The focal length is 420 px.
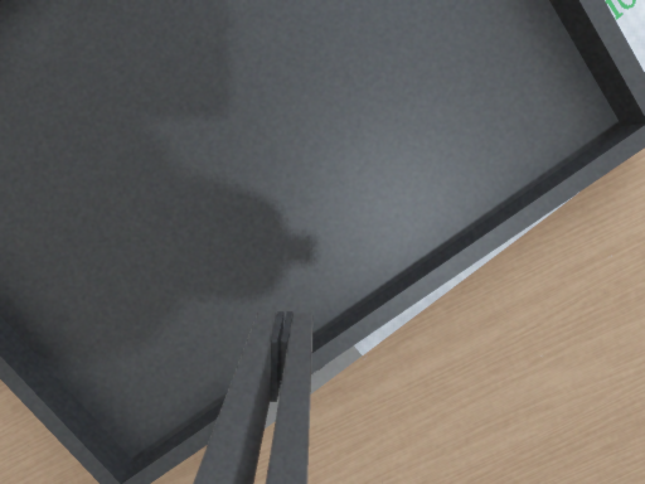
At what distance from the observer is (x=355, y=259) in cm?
17.3

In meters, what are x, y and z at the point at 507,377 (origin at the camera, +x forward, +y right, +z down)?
(0.187, 0.082, 0.060)

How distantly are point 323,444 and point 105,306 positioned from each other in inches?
4.50

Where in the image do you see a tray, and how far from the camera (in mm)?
(268,184), 167 mm

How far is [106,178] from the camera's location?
6.55 inches

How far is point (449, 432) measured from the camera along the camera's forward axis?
192mm

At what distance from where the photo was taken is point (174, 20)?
15.6 cm

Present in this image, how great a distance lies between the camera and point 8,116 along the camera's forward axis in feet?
0.53

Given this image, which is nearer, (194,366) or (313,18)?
(313,18)

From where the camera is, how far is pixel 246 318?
177mm

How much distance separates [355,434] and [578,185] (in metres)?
0.14

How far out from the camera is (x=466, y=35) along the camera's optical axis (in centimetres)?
15.7

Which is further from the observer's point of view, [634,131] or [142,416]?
[142,416]

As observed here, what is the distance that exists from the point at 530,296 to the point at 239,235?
0.415 ft

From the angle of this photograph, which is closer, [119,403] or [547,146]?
[547,146]

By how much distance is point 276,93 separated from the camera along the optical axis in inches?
6.32

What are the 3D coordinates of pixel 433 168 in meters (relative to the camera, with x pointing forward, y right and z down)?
(0.166, 0.044, -0.029)

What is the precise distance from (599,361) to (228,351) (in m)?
0.16
